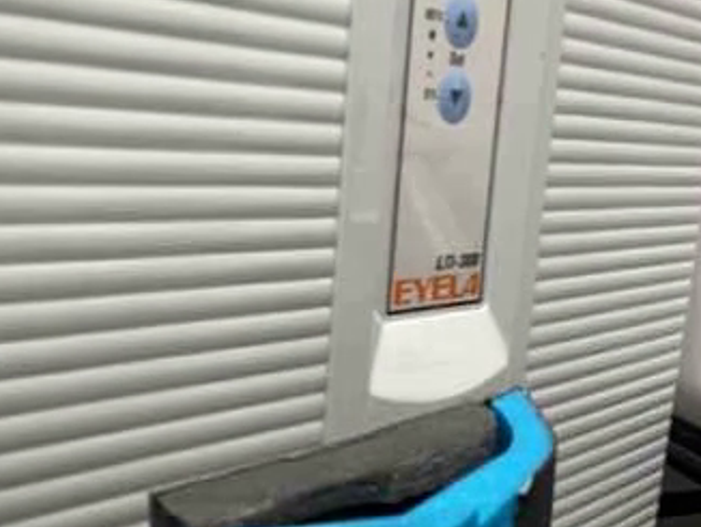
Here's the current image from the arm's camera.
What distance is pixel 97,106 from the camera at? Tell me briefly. Roughly 17.6 cm.
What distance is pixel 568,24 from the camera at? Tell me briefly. Roughly 26.3 cm.
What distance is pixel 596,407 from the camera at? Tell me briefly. Roughly 30.7 cm.
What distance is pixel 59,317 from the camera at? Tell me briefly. Roughly 17.8 cm.
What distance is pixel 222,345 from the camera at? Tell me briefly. Roughly 20.2 cm.
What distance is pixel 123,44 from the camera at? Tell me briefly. Roughly 17.8 cm.
